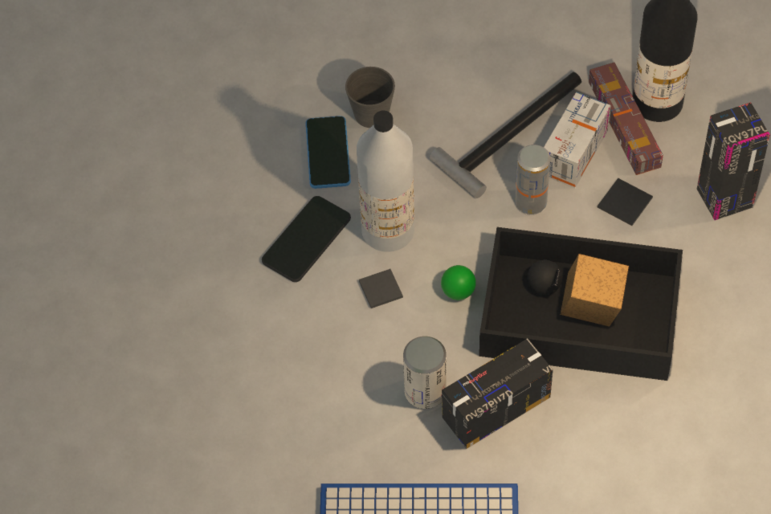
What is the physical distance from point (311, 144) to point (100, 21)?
47.7 centimetres

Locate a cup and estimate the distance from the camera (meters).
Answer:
(369, 93), 3.447 meters

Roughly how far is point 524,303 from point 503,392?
0.23m

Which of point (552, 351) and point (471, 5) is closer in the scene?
point (552, 351)

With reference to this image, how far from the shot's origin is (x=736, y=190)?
10.689 ft

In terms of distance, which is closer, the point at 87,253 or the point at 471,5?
the point at 87,253

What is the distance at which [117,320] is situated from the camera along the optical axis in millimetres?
3239

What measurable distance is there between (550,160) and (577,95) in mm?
128

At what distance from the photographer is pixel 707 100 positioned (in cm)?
344.6

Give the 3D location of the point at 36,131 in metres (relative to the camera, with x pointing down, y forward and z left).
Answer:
(-0.217, 3.447, 0.602)

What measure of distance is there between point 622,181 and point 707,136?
0.20 m

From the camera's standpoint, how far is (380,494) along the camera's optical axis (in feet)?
9.98

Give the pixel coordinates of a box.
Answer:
(594, 290)

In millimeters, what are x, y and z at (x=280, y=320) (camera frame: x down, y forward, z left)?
(102, 3232, 170)

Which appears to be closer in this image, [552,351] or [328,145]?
[552,351]

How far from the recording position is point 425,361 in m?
3.04

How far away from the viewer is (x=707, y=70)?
348.1cm

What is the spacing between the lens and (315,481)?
307.6cm

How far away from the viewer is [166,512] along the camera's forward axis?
10.018ft
